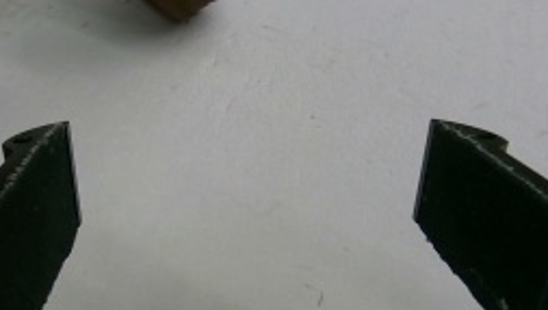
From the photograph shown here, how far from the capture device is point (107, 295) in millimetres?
143

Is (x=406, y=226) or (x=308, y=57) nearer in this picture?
(x=406, y=226)

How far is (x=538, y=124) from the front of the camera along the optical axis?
0.729 feet

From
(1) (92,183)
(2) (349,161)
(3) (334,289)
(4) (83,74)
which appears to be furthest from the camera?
(4) (83,74)

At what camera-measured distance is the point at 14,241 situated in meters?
0.073

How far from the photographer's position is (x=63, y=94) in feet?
0.684

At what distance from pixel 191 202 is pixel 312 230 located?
0.148 feet

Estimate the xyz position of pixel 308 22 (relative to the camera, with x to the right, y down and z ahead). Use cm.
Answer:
(1.8, -7.3, 26.8)

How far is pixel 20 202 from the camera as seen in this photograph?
0.077m

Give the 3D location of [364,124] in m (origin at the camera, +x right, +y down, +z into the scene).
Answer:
(0.038, -0.013, 0.212)

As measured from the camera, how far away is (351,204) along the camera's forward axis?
0.589ft

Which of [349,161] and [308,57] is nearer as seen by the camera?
[349,161]

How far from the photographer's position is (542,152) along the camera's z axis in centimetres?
21.0

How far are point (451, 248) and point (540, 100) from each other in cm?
16.6

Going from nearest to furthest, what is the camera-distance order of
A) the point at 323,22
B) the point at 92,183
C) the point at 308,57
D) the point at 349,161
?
the point at 92,183 → the point at 349,161 → the point at 308,57 → the point at 323,22

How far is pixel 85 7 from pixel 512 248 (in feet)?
0.833

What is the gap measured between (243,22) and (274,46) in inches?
1.10

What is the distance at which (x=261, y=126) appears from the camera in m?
0.205

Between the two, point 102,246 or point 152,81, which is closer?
point 102,246

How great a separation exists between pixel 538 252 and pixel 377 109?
0.481 ft

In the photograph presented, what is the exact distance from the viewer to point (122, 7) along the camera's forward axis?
10.47 inches

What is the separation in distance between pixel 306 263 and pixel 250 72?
10.8 centimetres

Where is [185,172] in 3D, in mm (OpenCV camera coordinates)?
(-35, 7, 183)
